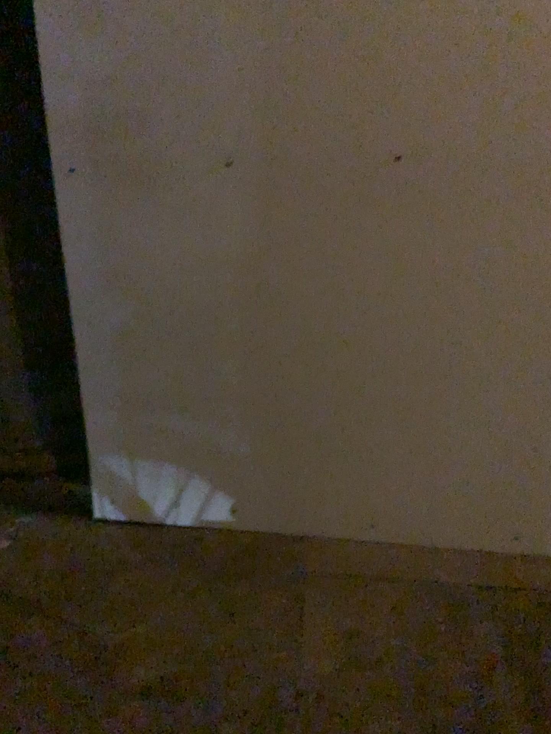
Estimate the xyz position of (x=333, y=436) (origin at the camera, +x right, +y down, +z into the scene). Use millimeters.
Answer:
(168, 221, 1765)

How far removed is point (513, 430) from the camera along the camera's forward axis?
1694 millimetres

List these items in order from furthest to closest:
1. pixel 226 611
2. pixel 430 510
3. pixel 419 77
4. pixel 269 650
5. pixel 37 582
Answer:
pixel 430 510 > pixel 37 582 > pixel 226 611 > pixel 269 650 > pixel 419 77

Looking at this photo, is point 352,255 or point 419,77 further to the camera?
point 352,255

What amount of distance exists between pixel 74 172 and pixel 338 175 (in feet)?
2.17

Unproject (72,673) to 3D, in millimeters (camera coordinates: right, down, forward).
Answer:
(-471, 732, 1429)

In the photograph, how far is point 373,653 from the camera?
147 centimetres

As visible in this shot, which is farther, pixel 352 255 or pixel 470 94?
pixel 352 255

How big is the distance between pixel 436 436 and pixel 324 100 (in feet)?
3.06

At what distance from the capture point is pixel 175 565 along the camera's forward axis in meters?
1.75

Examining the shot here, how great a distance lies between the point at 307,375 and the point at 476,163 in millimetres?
685

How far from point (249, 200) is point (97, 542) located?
3.61ft

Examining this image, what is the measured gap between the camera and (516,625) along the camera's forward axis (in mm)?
1556

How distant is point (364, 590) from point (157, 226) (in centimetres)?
111

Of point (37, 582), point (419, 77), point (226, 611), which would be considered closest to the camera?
point (419, 77)

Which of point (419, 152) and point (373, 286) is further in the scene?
point (373, 286)

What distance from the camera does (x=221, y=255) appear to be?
159 cm

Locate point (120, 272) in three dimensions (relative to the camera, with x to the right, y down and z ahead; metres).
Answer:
(-0.41, -0.23, 1.64)

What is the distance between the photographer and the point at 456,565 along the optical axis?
1.75m

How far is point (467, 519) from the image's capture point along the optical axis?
1813mm

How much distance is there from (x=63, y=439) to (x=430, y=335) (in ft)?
3.94

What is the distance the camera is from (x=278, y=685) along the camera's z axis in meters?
1.40

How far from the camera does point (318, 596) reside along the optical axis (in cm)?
164
